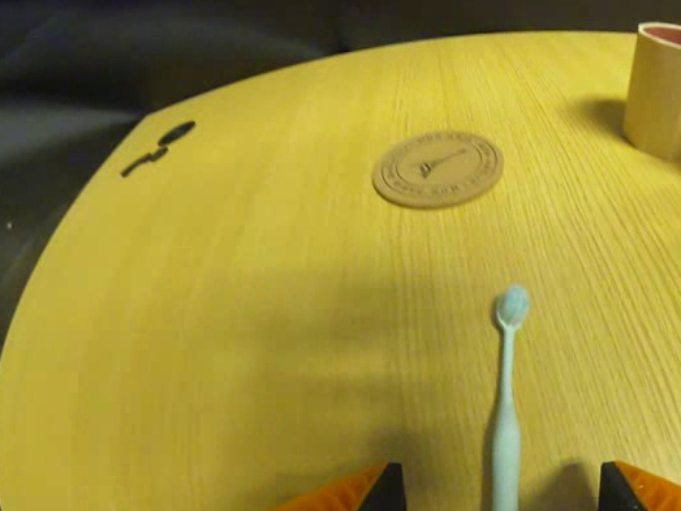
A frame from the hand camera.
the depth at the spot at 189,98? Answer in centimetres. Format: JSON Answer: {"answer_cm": 56.1}
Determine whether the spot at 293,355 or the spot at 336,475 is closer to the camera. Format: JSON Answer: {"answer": "spot at 336,475"}
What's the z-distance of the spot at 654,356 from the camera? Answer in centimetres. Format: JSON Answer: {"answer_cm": 13.3}
